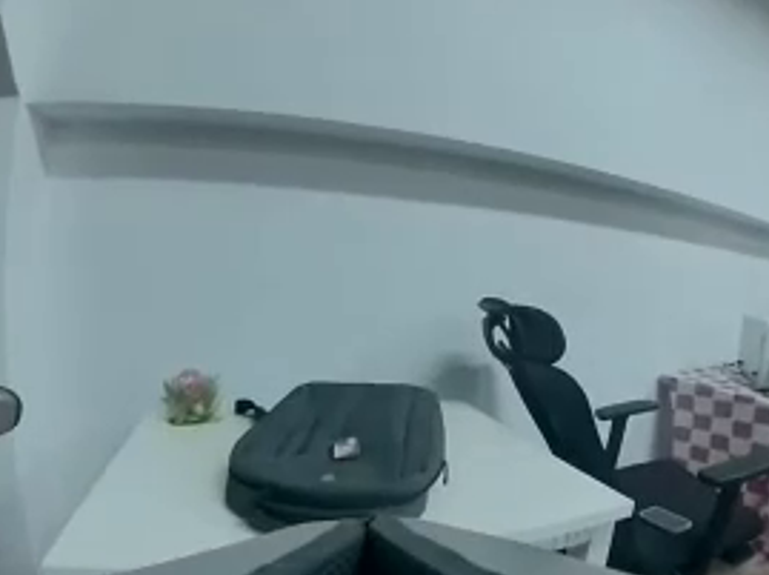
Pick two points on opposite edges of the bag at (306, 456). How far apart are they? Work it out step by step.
Physical size ≈ 31.6 cm
Endpoints: (230, 456), (444, 456)
Size in pixels = 444 - 230 = 214 px
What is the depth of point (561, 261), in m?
1.470
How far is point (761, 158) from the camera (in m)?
1.691
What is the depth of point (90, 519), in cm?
46.8
